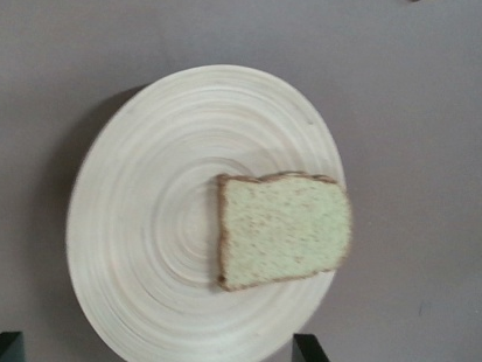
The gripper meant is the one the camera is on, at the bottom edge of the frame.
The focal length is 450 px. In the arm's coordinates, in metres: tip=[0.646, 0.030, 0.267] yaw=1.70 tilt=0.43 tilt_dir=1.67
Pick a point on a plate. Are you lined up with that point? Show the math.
Plate: pixel (142, 228)
Where the gripper would land: (52, 235)
Gap right in the image ≈ 0.080 m
Gap up in the image ≈ 0.001 m
Image right, in the arm's axes = (cos(yaw), sin(yaw)) = (cos(1.70), sin(1.70)) = (-0.129, 0.992)
Image up, in the arm's axes = (-sin(yaw), cos(yaw)) = (-0.992, -0.129)
Move = gap right * image right + gap up * image up = 0.080 * (-0.129, 0.992) + 0.001 * (-0.992, -0.129) = (-0.011, 0.079) m
New position = tip + move = (0.646, 0.030) + (-0.011, 0.079) = (0.635, 0.109) m
Distance to move = sqrt((-0.011)^2 + 0.079^2) = 0.080 m
Lined up (within 0.02 m)? 0.080 >= 0.02, so no
